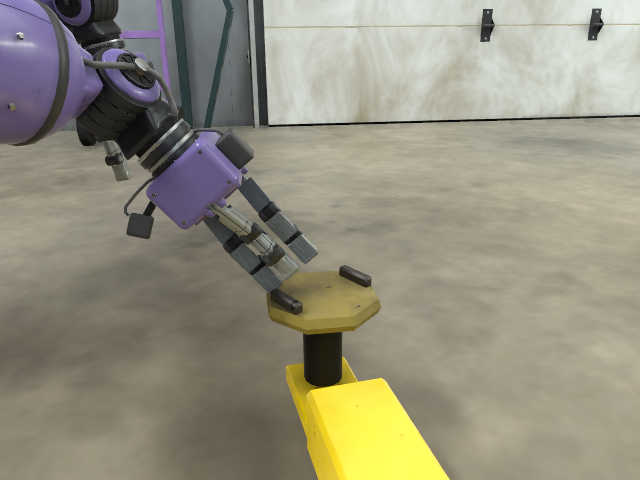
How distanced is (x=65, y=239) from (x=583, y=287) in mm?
1204

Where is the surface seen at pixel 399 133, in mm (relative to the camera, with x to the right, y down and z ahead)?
(418, -560, 2814)

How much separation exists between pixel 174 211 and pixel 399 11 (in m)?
2.745

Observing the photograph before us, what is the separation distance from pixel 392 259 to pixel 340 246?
142mm

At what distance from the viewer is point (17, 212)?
1.572m

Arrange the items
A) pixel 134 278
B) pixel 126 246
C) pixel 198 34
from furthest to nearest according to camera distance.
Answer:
pixel 198 34
pixel 126 246
pixel 134 278

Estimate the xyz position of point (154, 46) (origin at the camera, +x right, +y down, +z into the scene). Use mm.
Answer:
(-902, -1054, 2917)

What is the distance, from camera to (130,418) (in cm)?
70.6

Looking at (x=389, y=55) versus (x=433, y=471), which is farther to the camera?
(x=389, y=55)

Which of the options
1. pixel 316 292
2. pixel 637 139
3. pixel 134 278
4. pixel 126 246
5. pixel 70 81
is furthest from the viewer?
pixel 637 139

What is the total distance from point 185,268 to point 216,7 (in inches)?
85.63

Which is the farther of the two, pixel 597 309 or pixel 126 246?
pixel 126 246

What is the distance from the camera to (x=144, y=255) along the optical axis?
4.084 feet

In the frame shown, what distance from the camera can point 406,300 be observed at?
1017mm

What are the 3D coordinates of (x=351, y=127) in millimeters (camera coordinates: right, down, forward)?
(178, -635, 3023)

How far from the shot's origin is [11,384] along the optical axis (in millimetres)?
780

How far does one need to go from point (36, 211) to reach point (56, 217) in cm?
10.5

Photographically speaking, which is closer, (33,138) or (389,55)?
(33,138)

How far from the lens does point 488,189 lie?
1.755 meters

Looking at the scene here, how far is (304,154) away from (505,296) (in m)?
1.445

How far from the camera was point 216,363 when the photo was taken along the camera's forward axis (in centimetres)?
82.5

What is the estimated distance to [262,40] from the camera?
2966 millimetres

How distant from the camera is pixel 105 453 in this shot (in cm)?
64.7
